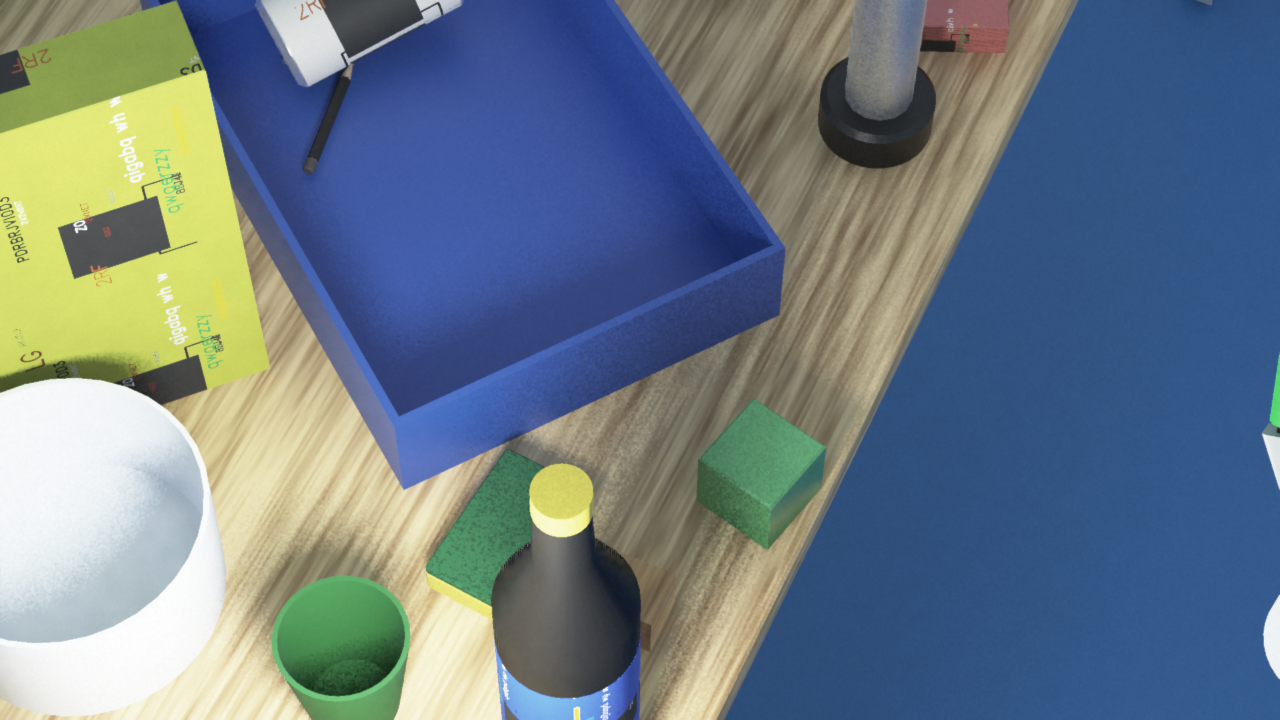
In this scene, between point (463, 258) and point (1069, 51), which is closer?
point (463, 258)

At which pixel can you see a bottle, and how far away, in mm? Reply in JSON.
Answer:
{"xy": [566, 613], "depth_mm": 1318}

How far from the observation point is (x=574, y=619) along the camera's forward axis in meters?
1.321

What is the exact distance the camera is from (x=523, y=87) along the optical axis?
1757 mm

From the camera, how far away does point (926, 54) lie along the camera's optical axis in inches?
69.93

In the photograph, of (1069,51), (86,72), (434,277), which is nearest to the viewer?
(86,72)

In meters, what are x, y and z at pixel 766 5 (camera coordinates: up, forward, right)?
(0.238, 1.797, 0.085)

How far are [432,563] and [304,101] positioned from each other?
1.191ft

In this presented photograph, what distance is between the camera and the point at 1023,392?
259.6 centimetres

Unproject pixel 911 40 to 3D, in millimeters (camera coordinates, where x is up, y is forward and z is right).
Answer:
(196, 1643, 166)

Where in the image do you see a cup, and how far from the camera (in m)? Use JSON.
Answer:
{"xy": [343, 649], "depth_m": 1.531}

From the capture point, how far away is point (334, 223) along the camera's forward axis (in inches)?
66.92

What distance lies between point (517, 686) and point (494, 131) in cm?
47.9

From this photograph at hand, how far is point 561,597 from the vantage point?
4.305ft

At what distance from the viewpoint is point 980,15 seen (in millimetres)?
1758

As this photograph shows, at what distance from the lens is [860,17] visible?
1.634 m

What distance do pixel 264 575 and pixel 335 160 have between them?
0.977 ft

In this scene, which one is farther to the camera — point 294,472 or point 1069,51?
point 1069,51

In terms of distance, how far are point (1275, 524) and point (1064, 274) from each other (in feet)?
1.086
